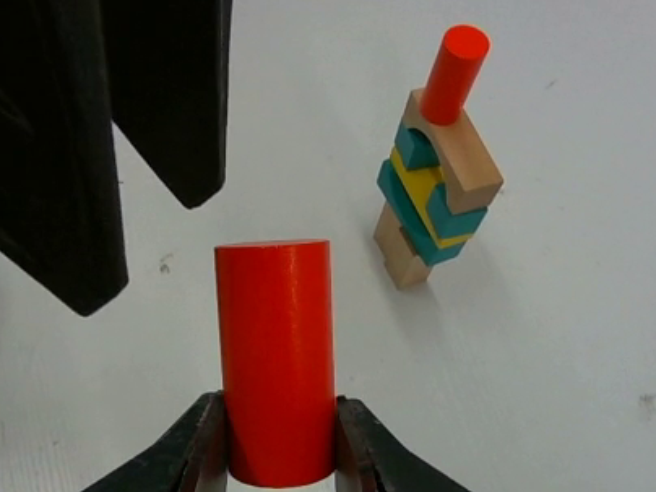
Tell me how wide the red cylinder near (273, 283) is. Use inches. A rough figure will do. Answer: My estimate is 1 in.
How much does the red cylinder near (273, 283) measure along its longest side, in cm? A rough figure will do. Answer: It's 5 cm long.
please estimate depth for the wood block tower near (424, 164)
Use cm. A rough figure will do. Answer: Looks like 40 cm.
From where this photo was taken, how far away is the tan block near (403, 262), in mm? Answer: 446 mm.
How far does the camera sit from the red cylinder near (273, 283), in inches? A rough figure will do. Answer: It's roughly 5 in from the lens.
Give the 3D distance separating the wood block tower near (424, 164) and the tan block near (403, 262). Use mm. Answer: 74 mm or so.
